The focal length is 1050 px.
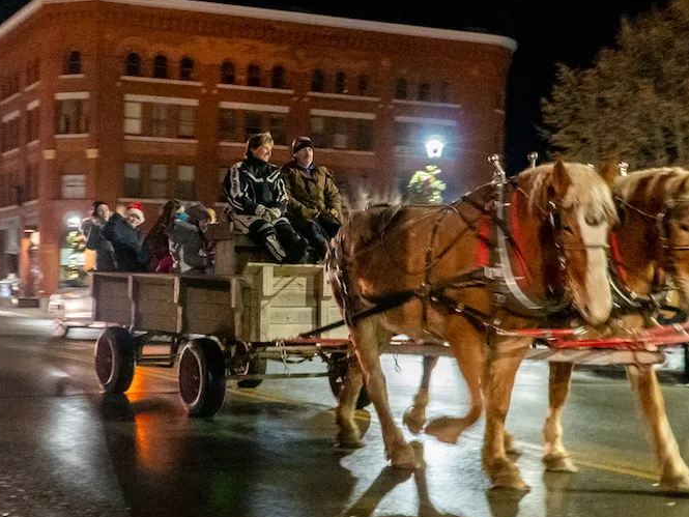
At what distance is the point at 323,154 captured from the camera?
53748mm

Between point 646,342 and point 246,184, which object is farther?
point 246,184

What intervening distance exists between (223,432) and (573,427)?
3.39m

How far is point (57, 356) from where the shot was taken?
721 inches

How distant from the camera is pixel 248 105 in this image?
53.2 m

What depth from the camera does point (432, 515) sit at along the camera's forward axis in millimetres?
6542

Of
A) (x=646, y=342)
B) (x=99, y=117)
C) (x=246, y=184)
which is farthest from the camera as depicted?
(x=99, y=117)

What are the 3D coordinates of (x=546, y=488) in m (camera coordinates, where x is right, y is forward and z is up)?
(1.41, 7.29, -1.61)

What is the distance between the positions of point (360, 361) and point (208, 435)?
1.93 metres

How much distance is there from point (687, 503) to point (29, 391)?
336 inches

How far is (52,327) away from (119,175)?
22.7 m

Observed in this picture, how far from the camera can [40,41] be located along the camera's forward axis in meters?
53.5

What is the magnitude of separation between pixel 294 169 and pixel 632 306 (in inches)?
167

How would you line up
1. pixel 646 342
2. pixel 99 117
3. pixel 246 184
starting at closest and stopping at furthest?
pixel 646 342, pixel 246 184, pixel 99 117

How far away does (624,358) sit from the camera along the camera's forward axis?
6.93 meters

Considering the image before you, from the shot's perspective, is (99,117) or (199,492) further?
(99,117)

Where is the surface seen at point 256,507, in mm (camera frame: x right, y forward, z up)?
(-567, 6833, -1605)

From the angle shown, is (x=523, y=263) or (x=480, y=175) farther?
(x=480, y=175)

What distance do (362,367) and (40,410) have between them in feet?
14.0

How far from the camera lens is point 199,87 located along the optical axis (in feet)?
172

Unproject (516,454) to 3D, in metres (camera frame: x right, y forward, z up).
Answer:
(1.39, 8.46, -1.58)

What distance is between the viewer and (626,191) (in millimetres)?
7249

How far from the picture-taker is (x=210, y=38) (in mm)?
52403
